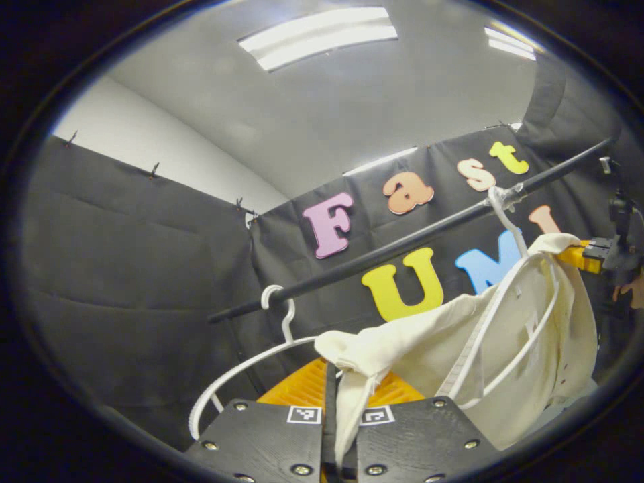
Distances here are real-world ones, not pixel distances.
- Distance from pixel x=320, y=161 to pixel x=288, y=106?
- ~0.91 metres
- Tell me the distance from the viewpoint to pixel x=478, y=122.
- ~1.61 metres
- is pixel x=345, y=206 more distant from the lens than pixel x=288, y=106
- no
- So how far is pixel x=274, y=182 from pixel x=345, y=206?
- ~1.91 metres
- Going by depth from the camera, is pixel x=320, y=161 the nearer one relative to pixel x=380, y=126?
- no
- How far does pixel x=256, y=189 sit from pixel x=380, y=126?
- ~1.55 metres
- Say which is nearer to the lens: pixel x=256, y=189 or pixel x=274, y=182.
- pixel x=256, y=189
